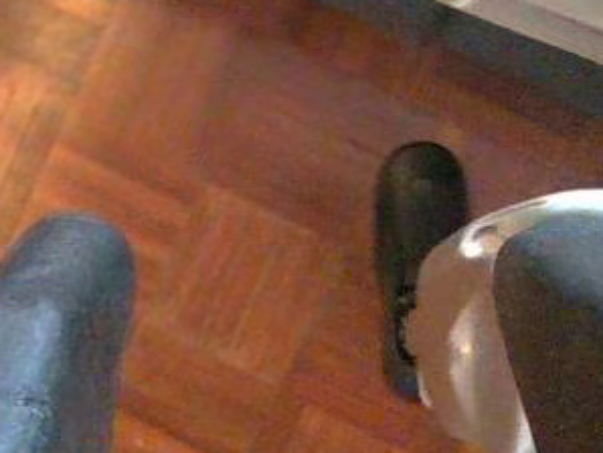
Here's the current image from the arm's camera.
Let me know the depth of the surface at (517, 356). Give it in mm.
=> Roughly 107mm from the viewpoint.
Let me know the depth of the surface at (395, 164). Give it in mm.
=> Roughly 643mm from the viewpoint.
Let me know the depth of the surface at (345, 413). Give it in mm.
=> Roughly 677mm from the viewpoint.
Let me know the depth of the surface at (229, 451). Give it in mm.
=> Roughly 682mm from the viewpoint.
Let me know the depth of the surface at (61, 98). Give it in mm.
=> Roughly 659mm from the viewpoint.
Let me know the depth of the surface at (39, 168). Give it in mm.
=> Roughly 659mm from the viewpoint.
